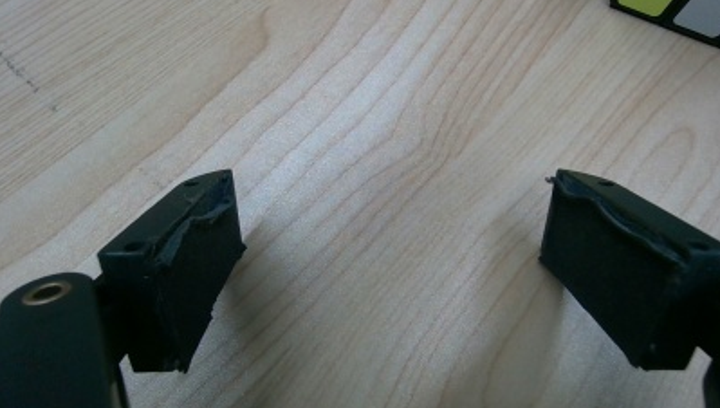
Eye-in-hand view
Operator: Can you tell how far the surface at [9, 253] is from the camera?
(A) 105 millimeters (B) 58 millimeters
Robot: A
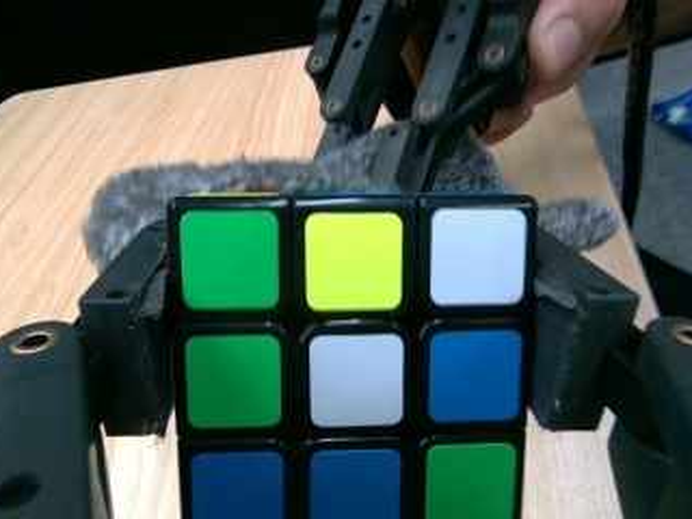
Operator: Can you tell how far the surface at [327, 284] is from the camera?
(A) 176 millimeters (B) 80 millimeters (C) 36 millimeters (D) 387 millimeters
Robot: B
